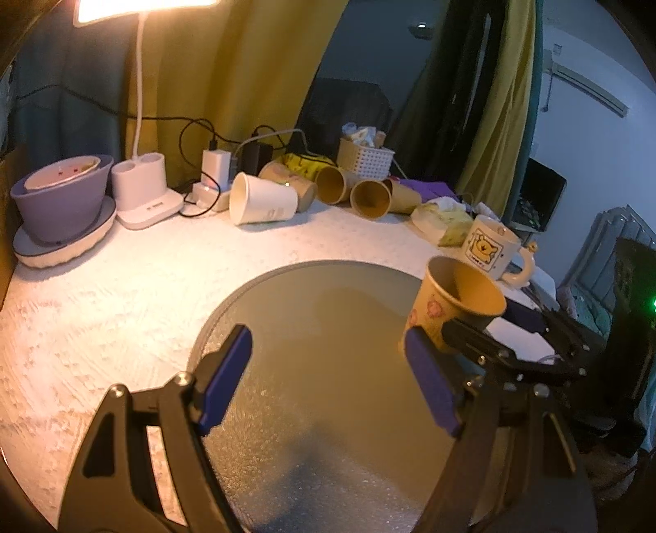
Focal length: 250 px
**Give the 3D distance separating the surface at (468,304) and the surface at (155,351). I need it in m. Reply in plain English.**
It comes to 0.266 m.

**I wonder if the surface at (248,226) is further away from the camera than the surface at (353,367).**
yes

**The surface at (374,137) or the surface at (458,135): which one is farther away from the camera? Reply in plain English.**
The more distant is the surface at (458,135).

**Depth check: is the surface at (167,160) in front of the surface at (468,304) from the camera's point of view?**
no

